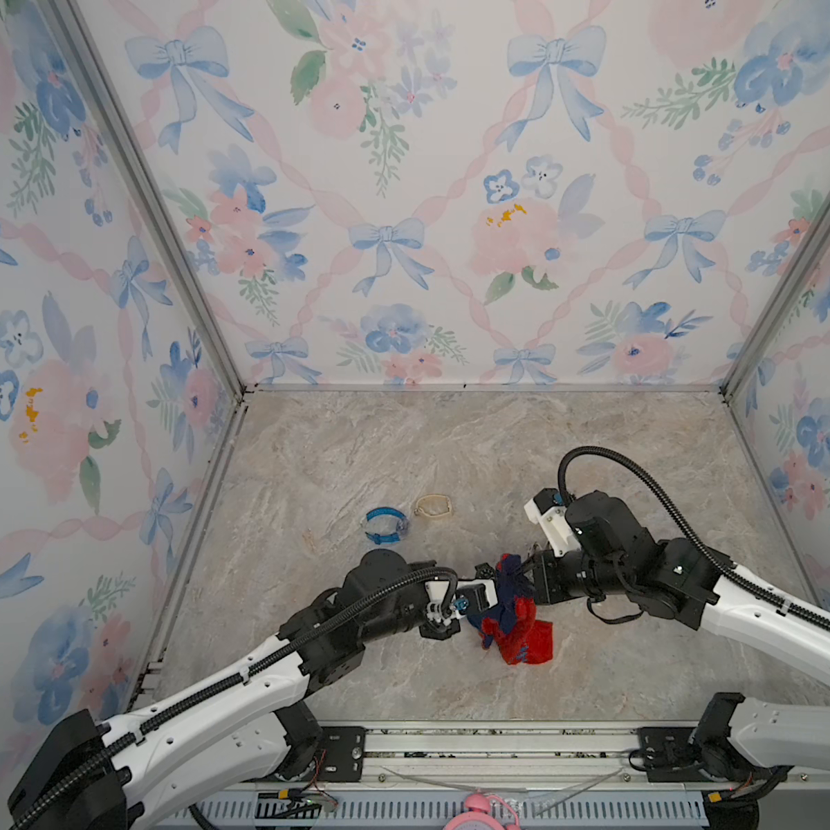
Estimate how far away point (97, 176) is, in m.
0.791
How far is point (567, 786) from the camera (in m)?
0.738
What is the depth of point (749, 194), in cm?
92.1
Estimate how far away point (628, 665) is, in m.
0.845
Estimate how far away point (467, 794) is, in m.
0.732
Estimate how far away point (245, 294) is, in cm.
107.6
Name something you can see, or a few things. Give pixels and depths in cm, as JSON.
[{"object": "aluminium base rail", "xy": [409, 758], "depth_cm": 76.7}, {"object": "pink round object", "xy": [490, 804], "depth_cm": 72.2}]
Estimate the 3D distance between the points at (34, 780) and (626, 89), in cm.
110.3
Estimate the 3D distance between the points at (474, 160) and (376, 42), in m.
0.223
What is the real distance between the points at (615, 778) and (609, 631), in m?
0.213
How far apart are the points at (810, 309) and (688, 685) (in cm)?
74.5
